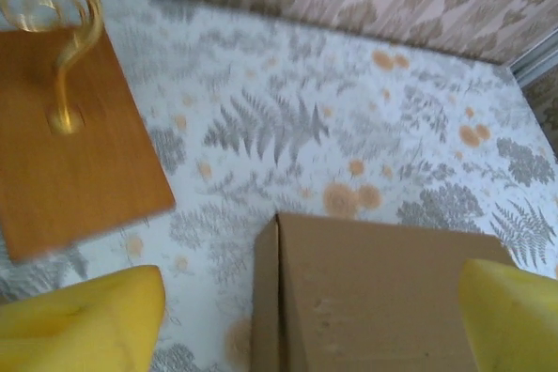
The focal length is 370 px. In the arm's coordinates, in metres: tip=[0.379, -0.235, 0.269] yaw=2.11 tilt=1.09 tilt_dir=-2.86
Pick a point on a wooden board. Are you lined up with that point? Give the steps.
Wooden board: at (66, 165)
Where the gripper would land, going straight down: (171, 351)
Gap right in the picture ≈ -0.110 m
Gap up in the picture ≈ 0.129 m
Picture right, in the arm's axes = (cos(yaw), sin(yaw)) = (cos(2.11), sin(2.11)) = (-0.513, 0.858)
Picture up, in the arm's axes = (-sin(yaw), cos(yaw)) = (-0.858, -0.513)
Move = gap right × picture right + gap up × picture up = -0.110 × (-0.513, 0.858) + 0.129 × (-0.858, -0.513) = (-0.054, -0.161) m
New position = tip + move = (0.379, -0.235) + (-0.054, -0.161) = (0.325, -0.396) m
Length of the move = √((-0.054)² + (-0.161)²) = 0.170 m
Lined up (within 0.02 m)? 0.170 ≥ 0.02, so no
